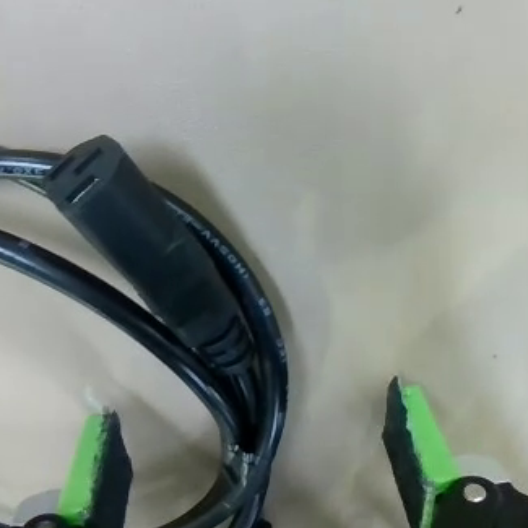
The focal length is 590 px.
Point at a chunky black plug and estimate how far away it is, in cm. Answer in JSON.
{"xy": [98, 187], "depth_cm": 9.6}
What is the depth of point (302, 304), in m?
0.14
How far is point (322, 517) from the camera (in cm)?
17.6
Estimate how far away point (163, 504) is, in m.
0.18
